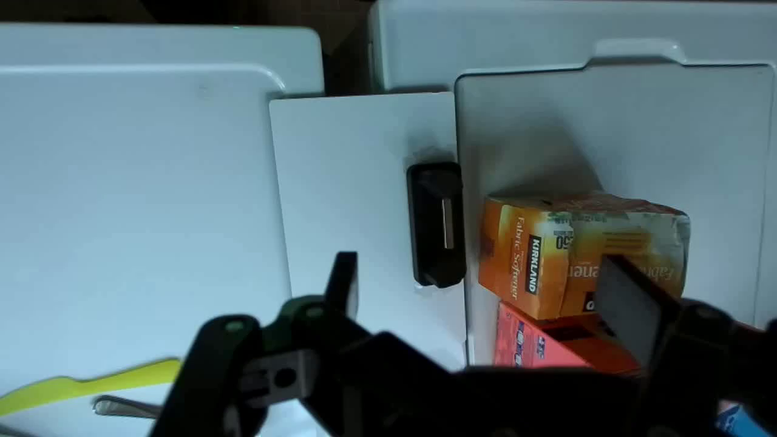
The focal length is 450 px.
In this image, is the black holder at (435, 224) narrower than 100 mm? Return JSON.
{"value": true}
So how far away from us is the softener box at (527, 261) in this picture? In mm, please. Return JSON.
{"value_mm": 442}
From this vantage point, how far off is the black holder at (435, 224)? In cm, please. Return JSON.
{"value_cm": 49.6}
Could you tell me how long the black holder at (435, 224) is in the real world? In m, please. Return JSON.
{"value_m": 0.136}
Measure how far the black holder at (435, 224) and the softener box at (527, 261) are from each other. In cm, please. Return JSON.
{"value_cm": 10.8}
